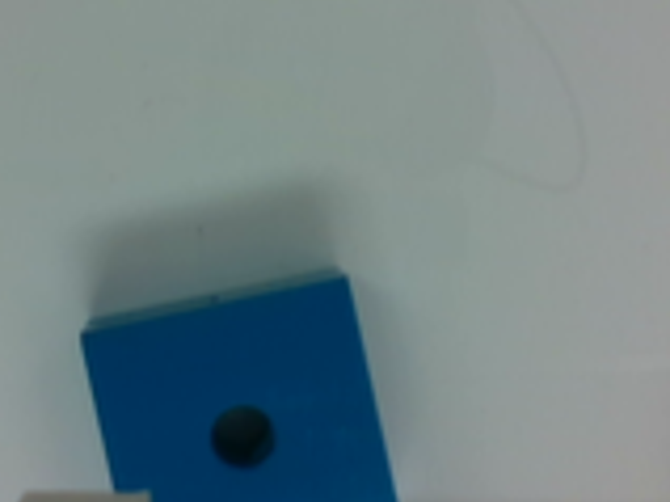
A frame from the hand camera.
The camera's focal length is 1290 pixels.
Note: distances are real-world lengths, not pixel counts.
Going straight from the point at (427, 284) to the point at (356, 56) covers 0.2 m.
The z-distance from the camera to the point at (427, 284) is 1.3 m.
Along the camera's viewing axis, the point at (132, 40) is 1.2 m out.
